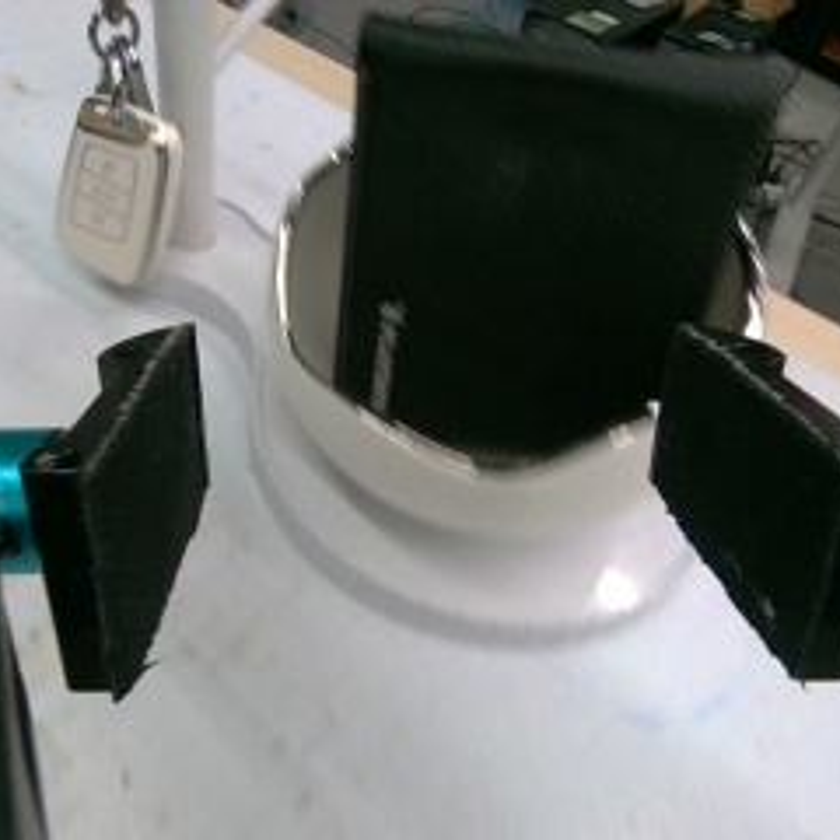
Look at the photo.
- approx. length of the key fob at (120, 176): 6 cm
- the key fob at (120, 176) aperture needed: 4 cm
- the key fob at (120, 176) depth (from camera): 26 cm
